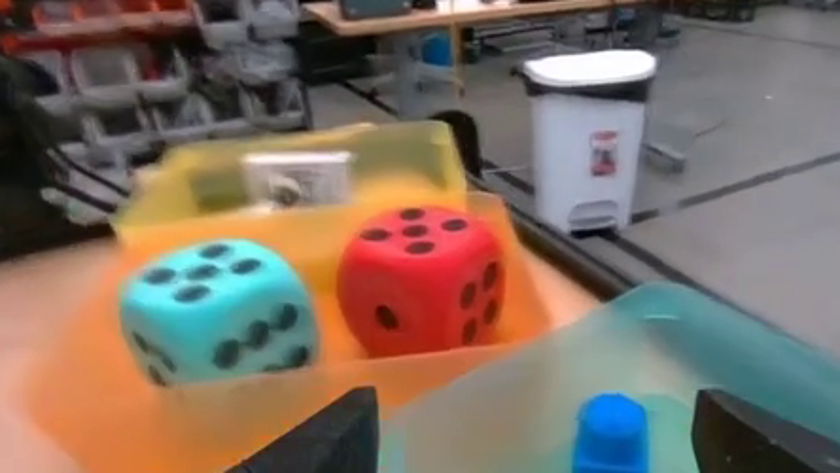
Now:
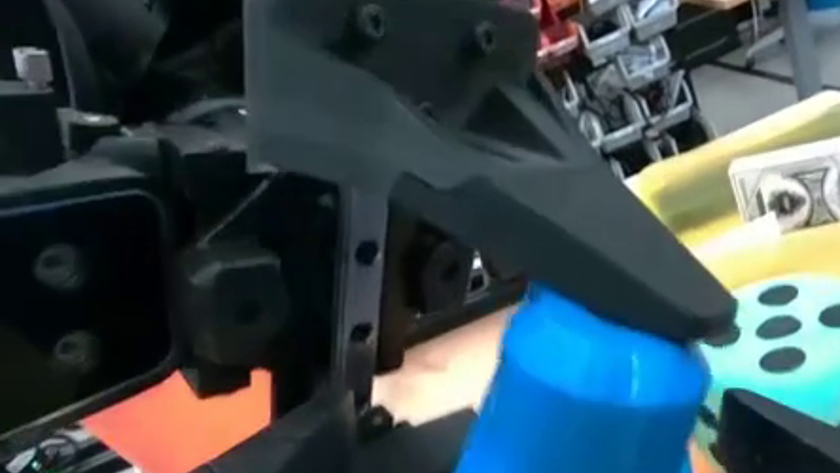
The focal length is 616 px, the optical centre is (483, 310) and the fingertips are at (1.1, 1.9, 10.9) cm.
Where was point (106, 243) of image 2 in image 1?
out of view
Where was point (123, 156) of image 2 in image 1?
out of view
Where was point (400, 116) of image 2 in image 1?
out of view
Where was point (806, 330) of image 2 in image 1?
[219, 275]
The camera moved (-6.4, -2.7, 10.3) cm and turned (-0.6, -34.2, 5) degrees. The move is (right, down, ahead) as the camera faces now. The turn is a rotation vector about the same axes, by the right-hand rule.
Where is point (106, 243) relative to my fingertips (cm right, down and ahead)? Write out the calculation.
Same point in image 1: out of view, so can't triangulate
Depth ≈ 11.2 cm
Right of the camera = (x - centre x) * depth / focal length = (106 - 483) * 11.2 / 616 = -6.9 cm
Down from the camera = (y - centre y) * depth / focal length = (243 - 310) * 11.2 / 616 = -1.2 cm
Offset = (right, down, depth) - fingertips = (-6.9, -1.2, 11.2) - (1.1, 1.9, 10.9) = (-8.0, -3.1, 0.3) cm
Between the fingers? no
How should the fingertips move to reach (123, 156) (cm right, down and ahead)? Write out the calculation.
Same point in image 1: out of view, so can't triangulate
Depth ≈ 11.5 cm
Right of the camera = (x - centre x) * depth / focal length = (123 - 483) * 11.5 / 616 = -6.7 cm
Down from the camera = (y - centre y) * depth / focal length = (156 - 310) * 11.5 / 616 = -2.9 cm
Offset = (right, down, depth) - fingertips = (-6.7, -2.9, 11.5) - (1.1, 1.9, 10.9) = (-7.8, -4.8, 0.6) cm
Between the fingers? no
